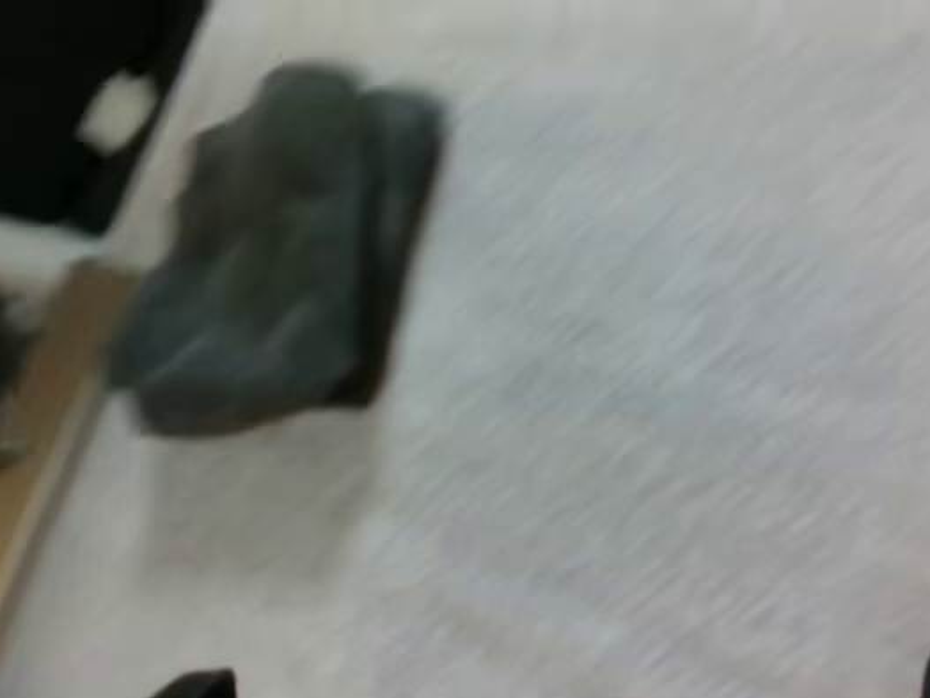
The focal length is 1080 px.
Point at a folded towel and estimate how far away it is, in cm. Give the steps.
Position in the image: (281, 249)
Endpoints: (229, 433), (326, 63)
Size in pixels = √((326 − 229)² + (433 − 63)²) = 383 px
Physical size ≈ 18.5 cm
Depth = focal length × physical size ÷ size in pixels = 1080 × 18.5 ÷ 383 = 52.2 cm
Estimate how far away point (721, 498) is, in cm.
38.2
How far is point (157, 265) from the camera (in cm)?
57.0
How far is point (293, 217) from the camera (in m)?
0.50
